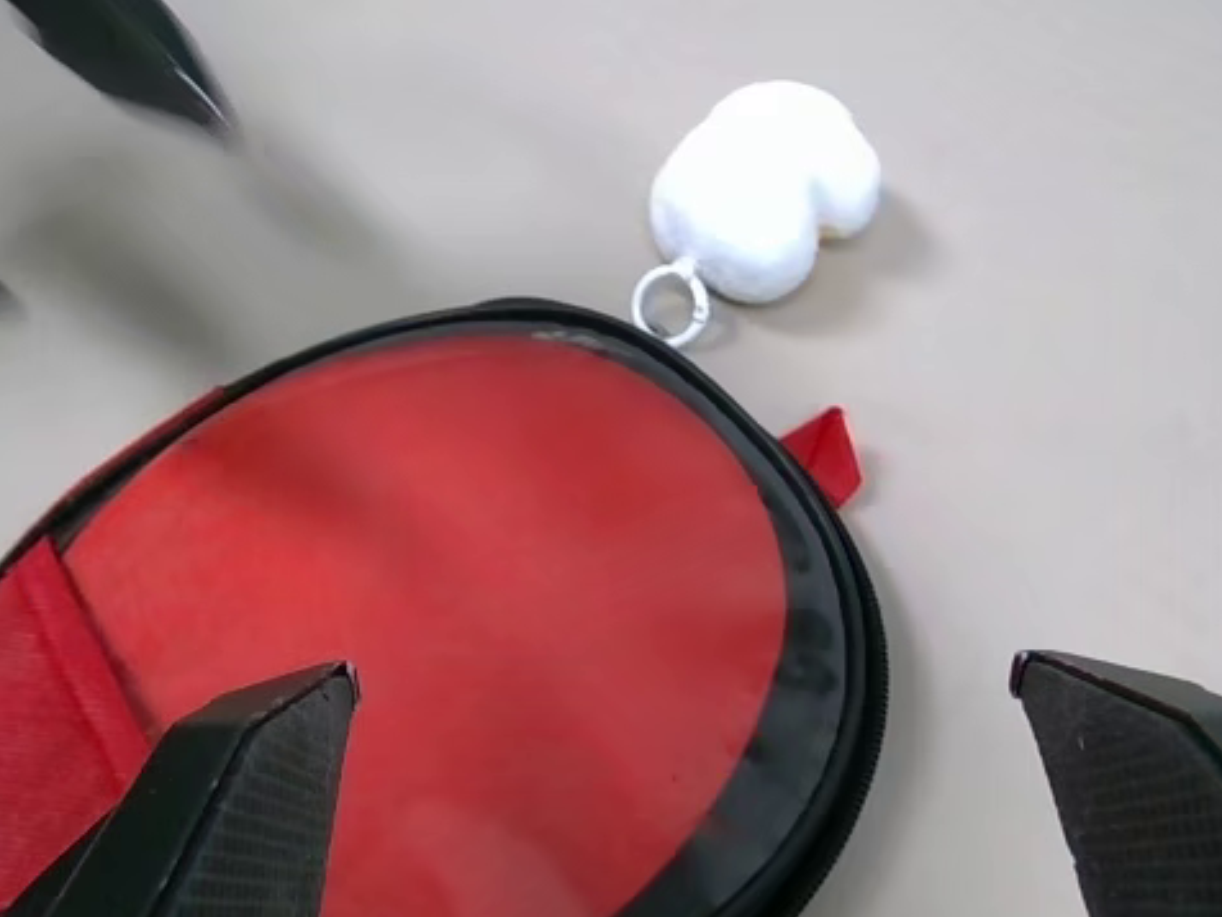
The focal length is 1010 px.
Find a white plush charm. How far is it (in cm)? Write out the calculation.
Location: (779, 173)
Opposite edges: (632, 307), (851, 113)
Apparent size = √((851 - 632)² + (307 - 113)²) = 293 px
Physical size ≈ 7.7 cm
Depth = focal length · physical size / apparent size = 1010 · 7.7 / 293 = 26.5 cm
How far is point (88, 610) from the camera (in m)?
0.215
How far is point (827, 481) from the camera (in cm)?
24.1
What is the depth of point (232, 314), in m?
0.281
